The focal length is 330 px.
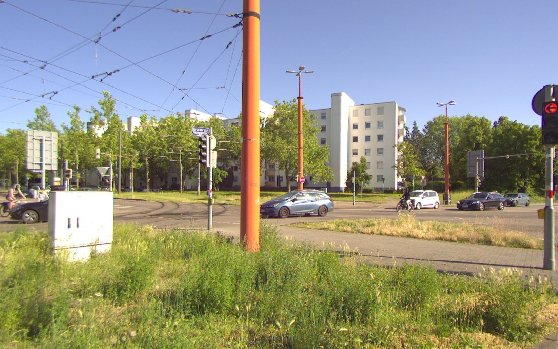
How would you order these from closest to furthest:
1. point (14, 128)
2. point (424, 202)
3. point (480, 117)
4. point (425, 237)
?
point (425, 237) < point (424, 202) < point (14, 128) < point (480, 117)

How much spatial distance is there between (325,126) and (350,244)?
69.6 metres

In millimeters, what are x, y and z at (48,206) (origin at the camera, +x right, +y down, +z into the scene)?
(-4511, 589, 6367)

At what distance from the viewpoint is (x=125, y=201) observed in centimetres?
3329

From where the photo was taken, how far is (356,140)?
242 feet

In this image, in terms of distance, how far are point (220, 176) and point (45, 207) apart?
225 feet

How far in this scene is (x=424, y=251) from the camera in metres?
8.11

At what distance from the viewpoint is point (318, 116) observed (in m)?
77.8

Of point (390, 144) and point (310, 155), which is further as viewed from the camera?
point (390, 144)

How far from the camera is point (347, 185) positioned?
6102cm

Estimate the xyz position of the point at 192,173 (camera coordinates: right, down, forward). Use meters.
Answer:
(-19.83, -0.29, 76.24)

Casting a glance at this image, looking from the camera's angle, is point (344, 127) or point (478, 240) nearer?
point (478, 240)

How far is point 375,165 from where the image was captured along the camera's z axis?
236 ft

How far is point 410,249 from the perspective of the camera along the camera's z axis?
8079 millimetres

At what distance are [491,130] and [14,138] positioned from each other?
88.3 meters

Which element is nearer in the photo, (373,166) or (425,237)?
(425,237)

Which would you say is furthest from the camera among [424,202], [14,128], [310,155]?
[14,128]

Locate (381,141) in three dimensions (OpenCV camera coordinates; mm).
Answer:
(21633, -6611, 71408)

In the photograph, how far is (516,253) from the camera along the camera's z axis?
8.00m

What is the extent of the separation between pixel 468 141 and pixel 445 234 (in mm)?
76914

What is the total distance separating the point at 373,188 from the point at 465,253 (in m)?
65.8

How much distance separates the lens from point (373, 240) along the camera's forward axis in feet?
31.8

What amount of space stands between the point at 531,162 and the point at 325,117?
41338mm
